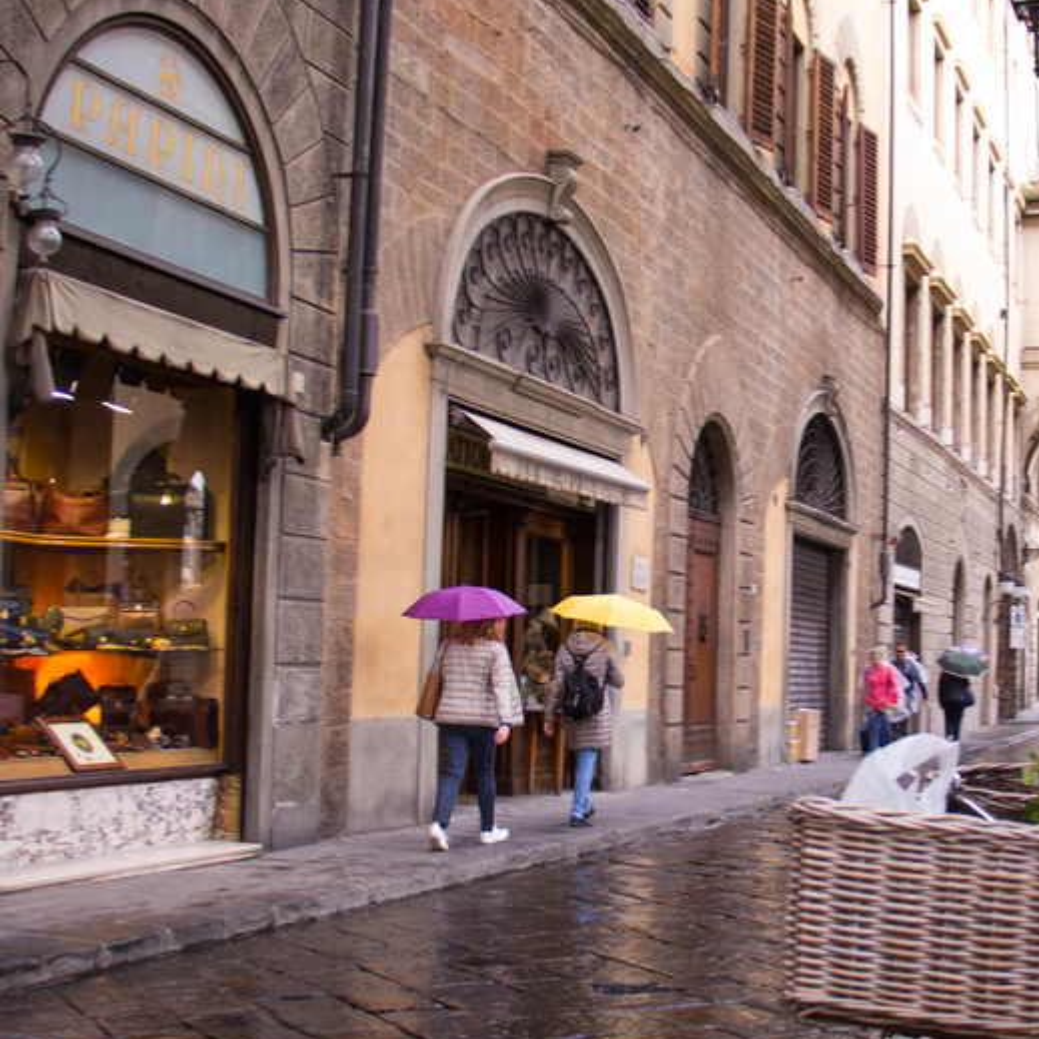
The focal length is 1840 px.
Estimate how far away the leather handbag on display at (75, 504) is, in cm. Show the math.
Opposite edges: (42, 507), (108, 507)
True size: about 31.6 cm
Size in pixels = 108 - 42 = 66 px
Depth = focal length * true size / size in pixels = 1840 * 31.6 / 66 = 881.0 cm
